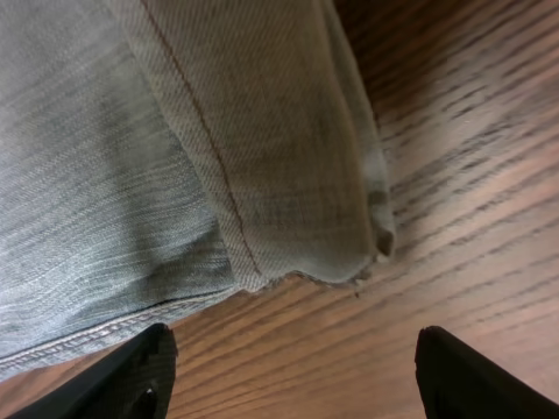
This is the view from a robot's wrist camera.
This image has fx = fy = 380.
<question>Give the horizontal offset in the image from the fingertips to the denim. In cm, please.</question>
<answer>Left: 2.9 centimeters</answer>
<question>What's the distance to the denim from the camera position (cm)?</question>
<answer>8.1 centimeters</answer>
